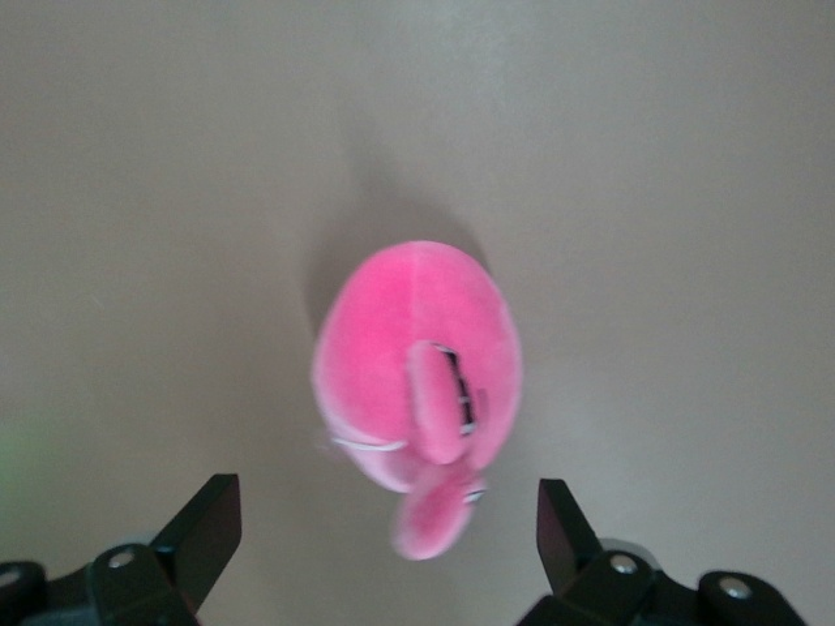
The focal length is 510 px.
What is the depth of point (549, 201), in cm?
38.6
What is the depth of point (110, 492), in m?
0.49
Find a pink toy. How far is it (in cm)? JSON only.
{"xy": [419, 355], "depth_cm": 24.8}
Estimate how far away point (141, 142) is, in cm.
40.0
